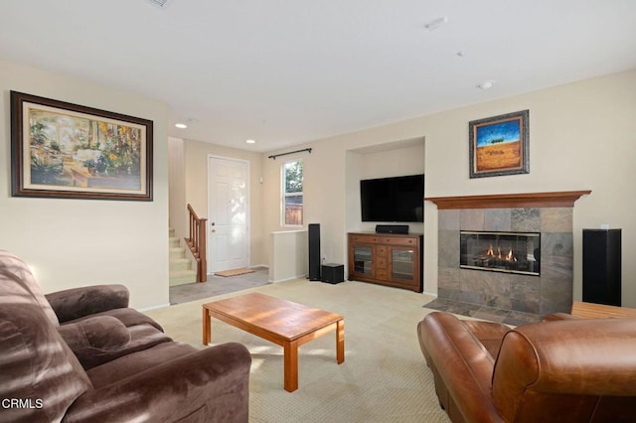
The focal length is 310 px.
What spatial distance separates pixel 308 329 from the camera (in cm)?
227

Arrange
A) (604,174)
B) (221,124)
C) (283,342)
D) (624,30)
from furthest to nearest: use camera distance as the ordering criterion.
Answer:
(221,124)
(604,174)
(624,30)
(283,342)

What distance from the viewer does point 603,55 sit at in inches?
115

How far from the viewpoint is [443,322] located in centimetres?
158

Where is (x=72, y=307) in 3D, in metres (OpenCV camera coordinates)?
(-1.72, 0.67, 2.14)

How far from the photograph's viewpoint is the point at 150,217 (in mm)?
3984

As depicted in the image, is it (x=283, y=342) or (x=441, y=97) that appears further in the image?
(x=441, y=97)

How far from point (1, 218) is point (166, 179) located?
1644 mm

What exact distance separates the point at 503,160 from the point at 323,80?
254 cm

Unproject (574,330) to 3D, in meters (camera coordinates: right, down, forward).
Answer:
(0.71, 0.33, 0.85)

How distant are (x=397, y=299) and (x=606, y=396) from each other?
141 inches

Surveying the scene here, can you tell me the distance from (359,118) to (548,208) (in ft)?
9.18

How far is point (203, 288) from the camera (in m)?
5.13

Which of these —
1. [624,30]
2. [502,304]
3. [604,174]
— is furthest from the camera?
[502,304]

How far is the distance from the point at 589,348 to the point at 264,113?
4437 millimetres

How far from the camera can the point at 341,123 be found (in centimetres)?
511

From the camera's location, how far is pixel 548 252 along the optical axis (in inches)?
144

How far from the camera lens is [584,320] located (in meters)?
0.92

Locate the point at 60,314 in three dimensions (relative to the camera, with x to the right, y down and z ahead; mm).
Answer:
(-1757, 701, 2088)

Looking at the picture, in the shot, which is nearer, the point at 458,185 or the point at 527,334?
the point at 527,334

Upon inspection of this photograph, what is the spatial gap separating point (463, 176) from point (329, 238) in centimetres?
270

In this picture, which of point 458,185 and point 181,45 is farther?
point 458,185

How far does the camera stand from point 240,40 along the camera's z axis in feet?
8.66
